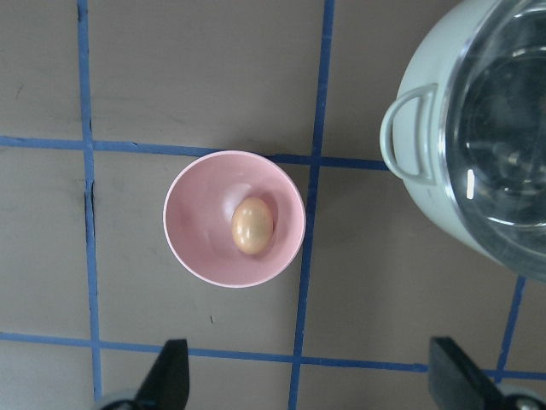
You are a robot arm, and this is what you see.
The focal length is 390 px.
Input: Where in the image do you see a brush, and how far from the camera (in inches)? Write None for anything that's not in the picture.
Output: None
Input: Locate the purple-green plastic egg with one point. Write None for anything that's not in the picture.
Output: None
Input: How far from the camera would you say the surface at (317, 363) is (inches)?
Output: About 18.3 in
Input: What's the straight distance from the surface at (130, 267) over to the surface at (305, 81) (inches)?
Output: About 11.0 in
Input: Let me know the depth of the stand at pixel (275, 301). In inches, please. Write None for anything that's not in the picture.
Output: None
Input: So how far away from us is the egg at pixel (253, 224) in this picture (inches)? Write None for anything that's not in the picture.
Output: About 15.6 in
